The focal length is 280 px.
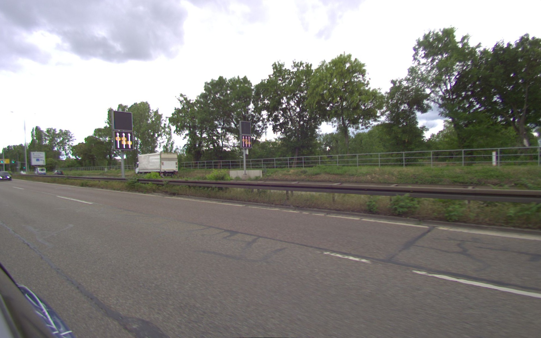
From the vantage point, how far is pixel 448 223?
6993 mm

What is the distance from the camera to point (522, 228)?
6.17 meters

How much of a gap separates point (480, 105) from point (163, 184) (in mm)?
26614

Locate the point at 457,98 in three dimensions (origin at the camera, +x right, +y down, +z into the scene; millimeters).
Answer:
(16755, -5907, 24597)

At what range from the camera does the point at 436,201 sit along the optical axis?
8044 millimetres

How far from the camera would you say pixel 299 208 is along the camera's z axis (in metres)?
9.98

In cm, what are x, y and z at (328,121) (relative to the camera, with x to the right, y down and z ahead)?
(768, -556, 3442)

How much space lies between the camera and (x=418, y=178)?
2025 cm

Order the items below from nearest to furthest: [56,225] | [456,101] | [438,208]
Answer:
[438,208] → [56,225] → [456,101]

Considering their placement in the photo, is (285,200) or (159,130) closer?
(285,200)

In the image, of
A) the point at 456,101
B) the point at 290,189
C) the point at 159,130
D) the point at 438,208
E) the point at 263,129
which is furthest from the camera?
the point at 159,130

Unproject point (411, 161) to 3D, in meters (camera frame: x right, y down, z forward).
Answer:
(13.81, -0.63, 26.72)

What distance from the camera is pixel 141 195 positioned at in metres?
17.6

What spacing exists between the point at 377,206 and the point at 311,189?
2.54 meters

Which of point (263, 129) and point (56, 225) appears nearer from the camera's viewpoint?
point (56, 225)

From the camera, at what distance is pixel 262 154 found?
40.7 metres

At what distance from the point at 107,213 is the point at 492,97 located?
2733cm

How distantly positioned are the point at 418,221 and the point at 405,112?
938 inches

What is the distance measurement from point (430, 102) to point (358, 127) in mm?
9414

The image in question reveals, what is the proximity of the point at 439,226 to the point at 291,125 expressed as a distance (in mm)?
35525

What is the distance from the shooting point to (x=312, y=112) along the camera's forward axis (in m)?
34.2

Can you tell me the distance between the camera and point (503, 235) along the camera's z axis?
5980mm

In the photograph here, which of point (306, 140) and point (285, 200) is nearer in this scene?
point (285, 200)
